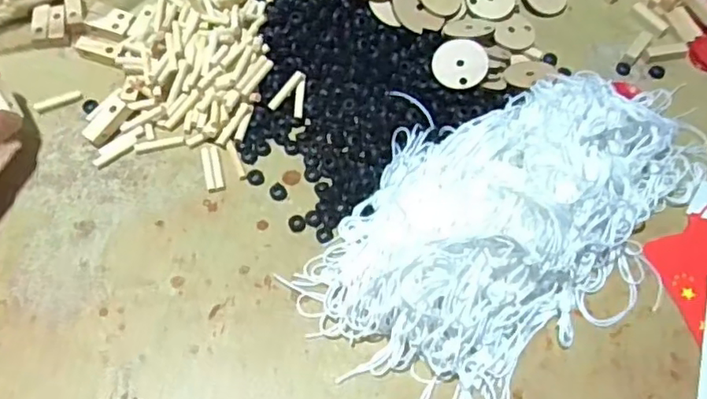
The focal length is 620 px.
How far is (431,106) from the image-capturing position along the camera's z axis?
0.387 m

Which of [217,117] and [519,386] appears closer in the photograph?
[519,386]

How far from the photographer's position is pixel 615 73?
0.423 metres

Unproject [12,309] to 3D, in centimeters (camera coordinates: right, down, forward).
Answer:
(-18.5, 6.0, 33.6)

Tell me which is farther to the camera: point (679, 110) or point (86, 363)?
point (679, 110)

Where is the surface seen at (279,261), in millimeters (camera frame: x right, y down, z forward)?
(-42, 35, 353)

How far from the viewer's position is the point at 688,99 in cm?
40.7

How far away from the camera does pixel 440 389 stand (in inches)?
12.48

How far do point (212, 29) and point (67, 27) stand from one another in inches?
4.11

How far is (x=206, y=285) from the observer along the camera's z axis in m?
0.345

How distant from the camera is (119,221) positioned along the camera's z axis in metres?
0.362

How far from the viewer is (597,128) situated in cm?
33.6

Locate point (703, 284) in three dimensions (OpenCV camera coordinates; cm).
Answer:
(19.3, 4.7, 34.1)

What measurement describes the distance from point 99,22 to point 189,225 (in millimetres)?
169

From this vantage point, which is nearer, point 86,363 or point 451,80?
point 86,363

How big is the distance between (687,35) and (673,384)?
246 mm

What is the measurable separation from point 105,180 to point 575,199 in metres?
0.272

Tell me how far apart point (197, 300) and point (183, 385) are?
0.047 meters

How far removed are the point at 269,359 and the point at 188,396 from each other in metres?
0.044

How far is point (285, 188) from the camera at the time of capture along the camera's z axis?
0.376 metres

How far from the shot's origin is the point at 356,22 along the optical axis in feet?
1.339
